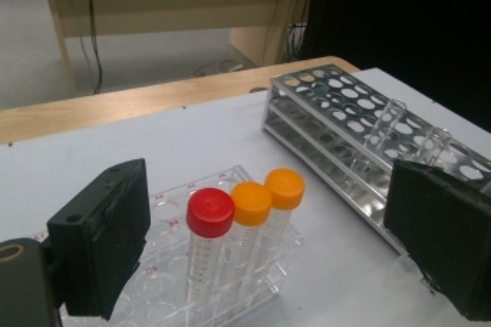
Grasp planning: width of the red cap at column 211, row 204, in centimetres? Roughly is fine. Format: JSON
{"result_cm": 2}
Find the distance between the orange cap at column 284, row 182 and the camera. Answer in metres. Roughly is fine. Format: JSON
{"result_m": 0.16}
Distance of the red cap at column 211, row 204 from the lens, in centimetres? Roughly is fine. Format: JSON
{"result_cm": 14}
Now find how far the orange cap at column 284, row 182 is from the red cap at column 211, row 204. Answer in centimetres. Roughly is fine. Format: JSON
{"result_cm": 4}
